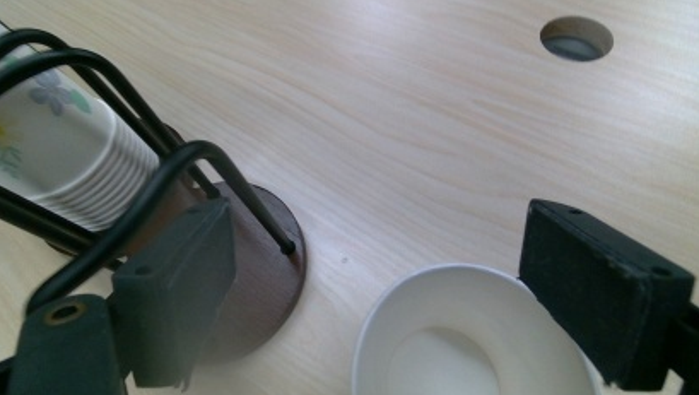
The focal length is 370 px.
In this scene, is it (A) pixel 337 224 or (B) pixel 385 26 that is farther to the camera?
(B) pixel 385 26

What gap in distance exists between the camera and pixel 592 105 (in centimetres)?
24.5

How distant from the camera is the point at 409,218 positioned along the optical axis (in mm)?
222

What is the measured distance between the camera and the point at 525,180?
0.225m

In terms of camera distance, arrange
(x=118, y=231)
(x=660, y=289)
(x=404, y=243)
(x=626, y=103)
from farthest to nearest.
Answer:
1. (x=626, y=103)
2. (x=404, y=243)
3. (x=118, y=231)
4. (x=660, y=289)

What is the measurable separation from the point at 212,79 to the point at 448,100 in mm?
186

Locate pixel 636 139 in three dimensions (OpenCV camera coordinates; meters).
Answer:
(0.177, -0.036, 0.229)

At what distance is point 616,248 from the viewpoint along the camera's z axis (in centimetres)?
7.0

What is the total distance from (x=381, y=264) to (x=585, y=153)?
0.470ft

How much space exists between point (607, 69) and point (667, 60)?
0.039 metres

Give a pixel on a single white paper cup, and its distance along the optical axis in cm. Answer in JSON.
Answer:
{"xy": [470, 341], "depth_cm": 18.7}

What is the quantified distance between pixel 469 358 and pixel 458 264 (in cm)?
4.8

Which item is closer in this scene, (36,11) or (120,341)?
(120,341)

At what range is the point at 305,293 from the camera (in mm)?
208

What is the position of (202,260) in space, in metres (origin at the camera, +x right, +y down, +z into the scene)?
(-0.031, 0.013, 0.077)

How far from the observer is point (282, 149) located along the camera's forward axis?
0.843ft

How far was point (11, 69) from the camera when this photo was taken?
12.6 cm

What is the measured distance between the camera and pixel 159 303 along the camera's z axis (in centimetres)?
6.3
